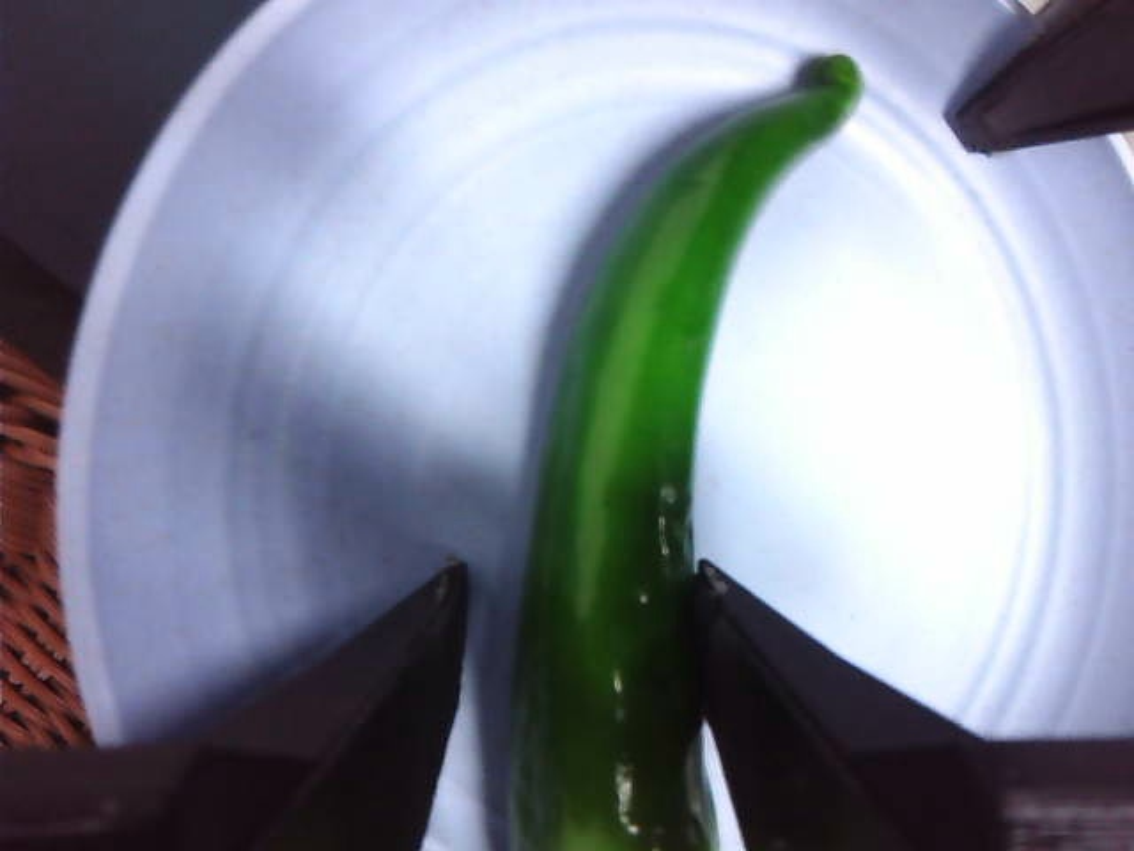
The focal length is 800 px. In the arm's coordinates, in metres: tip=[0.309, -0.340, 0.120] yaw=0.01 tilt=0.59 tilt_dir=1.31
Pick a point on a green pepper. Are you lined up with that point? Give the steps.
Green pepper: at (608, 772)
Going straight down, the gripper lands at: (580, 589)
Offset right in the picture ≈ 0.002 m
Offset up in the picture ≈ -0.025 m
Picture right, in the arm's axes = (cos(yaw), sin(yaw)) = (cos(0.01), sin(0.01)) = (1.000, 0.010)
Picture up, in the arm's axes = (-sin(yaw), cos(yaw)) = (-0.010, 1.000)
Move = offset right × picture right + offset up × picture up = 0.002 × (1.000, 0.010) + (-0.025) × (-0.010, 1.000) = (0.002, -0.025) m
Goal = tip + move = (0.309, -0.340) + (0.002, -0.025) = (0.311, -0.365) m
Distance to move = √(0.002² + (-0.025)²) = 0.025 m
Lined up (within 0.02 m)? 0.025 ≥ 0.02, so no
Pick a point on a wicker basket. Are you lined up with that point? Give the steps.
Wicker basket: at (41, 708)
Going straight down, the gripper lands at: (580, 589)
Offset right in the picture ≈ -0.117 m
Offset up in the picture ≈ -0.027 m
Picture right, in the arm's axes = (cos(yaw), sin(yaw)) = (cos(0.01), sin(0.01)) = (1.000, 0.010)
Picture up, in the arm's axes = (-sin(yaw), cos(yaw)) = (-0.010, 1.000)
Move = offset right × picture right + offset up × picture up = -0.117 × (1.000, 0.010) + (-0.027) × (-0.010, 1.000) = (-0.117, -0.028) m
Goal = tip + move = (0.309, -0.340) + (-0.117, -0.028) = (0.192, -0.368) m
Distance to move = √((-0.117)² + (-0.028)²) = 0.120 m
Lined up (within 0.02 m)? 0.120 ≥ 0.02, so no
